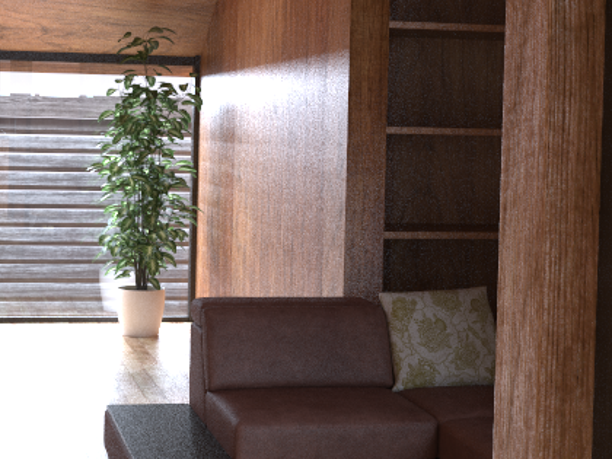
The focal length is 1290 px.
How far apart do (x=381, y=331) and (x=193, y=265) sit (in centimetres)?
335

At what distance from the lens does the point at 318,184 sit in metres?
5.00

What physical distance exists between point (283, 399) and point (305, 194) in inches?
54.1

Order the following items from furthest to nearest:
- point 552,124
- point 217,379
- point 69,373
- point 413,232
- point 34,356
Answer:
point 34,356, point 69,373, point 413,232, point 217,379, point 552,124

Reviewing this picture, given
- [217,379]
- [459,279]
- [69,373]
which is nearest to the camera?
[217,379]

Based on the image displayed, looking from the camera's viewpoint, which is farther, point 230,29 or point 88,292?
point 88,292

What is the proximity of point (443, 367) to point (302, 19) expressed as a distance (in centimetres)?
168

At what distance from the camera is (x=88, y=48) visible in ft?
23.9

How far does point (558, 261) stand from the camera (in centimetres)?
122

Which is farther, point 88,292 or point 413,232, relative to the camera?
point 88,292

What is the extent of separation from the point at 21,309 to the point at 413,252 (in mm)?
3022

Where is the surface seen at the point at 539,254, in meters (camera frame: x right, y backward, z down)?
(0.22, -1.22, 0.02)

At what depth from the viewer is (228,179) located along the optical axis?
6.67 meters

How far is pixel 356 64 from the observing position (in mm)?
4611

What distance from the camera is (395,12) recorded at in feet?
16.6

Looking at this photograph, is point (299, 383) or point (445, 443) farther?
point (299, 383)

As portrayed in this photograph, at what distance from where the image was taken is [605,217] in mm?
1212

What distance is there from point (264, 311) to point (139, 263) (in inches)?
113

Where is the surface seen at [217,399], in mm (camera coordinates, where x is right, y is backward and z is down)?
(-275, -4030, 528)

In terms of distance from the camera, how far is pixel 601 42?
3.97 ft

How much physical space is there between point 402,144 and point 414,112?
0.44ft

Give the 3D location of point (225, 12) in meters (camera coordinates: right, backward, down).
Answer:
(-0.43, -6.77, -1.15)

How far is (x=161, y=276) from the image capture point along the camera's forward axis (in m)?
7.55
